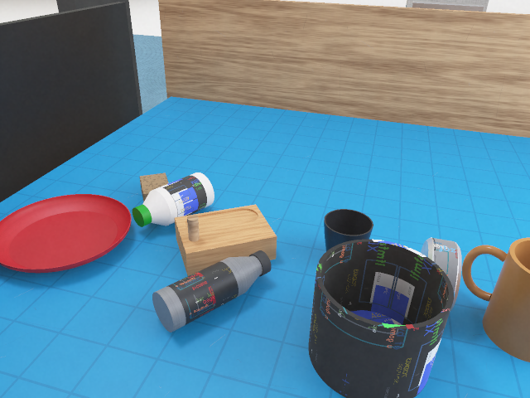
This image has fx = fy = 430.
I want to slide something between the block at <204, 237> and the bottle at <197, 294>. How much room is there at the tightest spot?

1.4 cm

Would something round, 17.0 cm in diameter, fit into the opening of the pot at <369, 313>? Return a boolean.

false

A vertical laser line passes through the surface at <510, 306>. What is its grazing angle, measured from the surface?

0 degrees

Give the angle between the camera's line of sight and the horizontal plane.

30 degrees

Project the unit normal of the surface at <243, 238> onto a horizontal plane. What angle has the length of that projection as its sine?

2 degrees

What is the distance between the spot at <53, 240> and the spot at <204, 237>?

22.2 cm

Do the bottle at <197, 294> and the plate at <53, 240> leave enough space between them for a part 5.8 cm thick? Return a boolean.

true

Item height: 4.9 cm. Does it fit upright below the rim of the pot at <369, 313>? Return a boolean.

true

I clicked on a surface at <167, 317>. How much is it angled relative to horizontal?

89 degrees

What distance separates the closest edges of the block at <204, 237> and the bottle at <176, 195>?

2.1 cm

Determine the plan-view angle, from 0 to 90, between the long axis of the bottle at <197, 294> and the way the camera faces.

49 degrees

